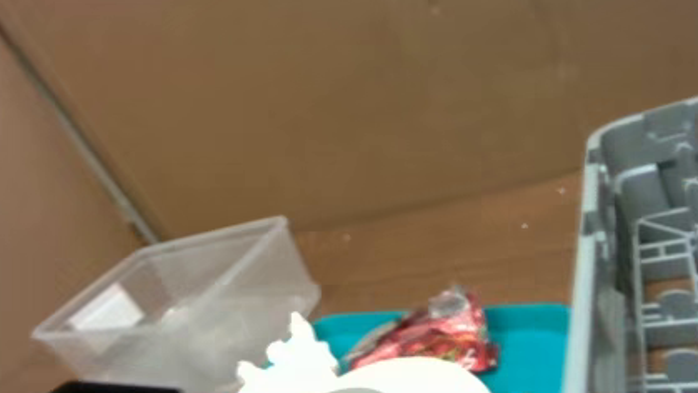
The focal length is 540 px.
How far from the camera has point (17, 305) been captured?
93.2cm

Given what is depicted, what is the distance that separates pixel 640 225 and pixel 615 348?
0.188 metres

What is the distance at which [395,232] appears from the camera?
687 mm

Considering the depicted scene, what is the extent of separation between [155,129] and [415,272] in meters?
0.529

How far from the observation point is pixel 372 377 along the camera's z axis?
1.328 feet

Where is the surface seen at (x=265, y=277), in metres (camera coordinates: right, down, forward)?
(-0.084, 0.083, 0.548)

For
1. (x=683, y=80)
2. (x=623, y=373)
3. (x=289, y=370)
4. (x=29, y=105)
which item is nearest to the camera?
(x=623, y=373)

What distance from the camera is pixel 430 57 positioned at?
614mm

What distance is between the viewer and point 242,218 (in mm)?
905

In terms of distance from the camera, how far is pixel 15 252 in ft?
3.101

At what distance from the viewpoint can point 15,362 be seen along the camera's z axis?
0.910 metres

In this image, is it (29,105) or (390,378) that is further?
(29,105)

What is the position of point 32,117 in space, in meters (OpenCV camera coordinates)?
(-0.568, -0.140, 1.001)

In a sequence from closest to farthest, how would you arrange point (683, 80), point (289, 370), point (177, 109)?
point (289, 370), point (683, 80), point (177, 109)

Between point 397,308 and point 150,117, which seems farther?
point 150,117

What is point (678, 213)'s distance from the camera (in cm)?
41.0

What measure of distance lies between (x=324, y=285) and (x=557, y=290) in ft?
0.969

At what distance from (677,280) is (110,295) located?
0.662m

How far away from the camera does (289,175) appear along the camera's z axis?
0.804 metres

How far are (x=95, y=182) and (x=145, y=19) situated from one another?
0.423 meters

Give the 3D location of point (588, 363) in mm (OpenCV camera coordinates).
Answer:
(101, 71, 219)

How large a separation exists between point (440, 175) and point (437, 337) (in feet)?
1.040

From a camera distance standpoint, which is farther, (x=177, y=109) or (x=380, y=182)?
(x=177, y=109)
